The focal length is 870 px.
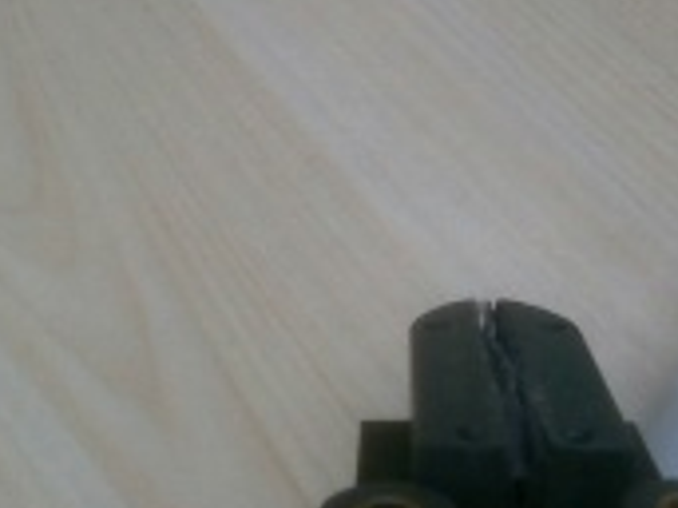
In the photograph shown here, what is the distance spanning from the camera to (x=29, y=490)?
13.4 cm

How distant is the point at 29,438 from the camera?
13.8cm

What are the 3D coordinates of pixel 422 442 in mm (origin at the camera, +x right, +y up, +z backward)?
(8, -17, -76)

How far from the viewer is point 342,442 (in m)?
0.128

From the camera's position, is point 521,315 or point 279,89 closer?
point 521,315

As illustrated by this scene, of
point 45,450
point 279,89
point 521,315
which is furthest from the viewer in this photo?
point 279,89

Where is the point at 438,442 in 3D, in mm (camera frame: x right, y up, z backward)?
(9, -17, -76)

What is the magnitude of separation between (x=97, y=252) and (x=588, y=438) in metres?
0.101

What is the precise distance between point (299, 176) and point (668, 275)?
0.207 ft

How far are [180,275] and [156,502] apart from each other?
3.7 cm

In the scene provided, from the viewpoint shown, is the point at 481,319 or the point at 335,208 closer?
the point at 481,319

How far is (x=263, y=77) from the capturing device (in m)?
0.162

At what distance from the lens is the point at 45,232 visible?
156 millimetres

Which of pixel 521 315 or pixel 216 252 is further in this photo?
pixel 216 252

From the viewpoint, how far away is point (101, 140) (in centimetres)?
16.2

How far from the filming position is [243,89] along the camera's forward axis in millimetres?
161

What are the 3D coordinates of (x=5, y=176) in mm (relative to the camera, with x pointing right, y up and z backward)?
(-60, 14, -163)

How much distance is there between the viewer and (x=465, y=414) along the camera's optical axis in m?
0.080

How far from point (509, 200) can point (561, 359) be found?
5.6cm

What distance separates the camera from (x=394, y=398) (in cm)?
12.9

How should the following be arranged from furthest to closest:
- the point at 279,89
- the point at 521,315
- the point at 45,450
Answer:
the point at 279,89 > the point at 45,450 > the point at 521,315

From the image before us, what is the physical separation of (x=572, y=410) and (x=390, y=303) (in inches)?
2.34
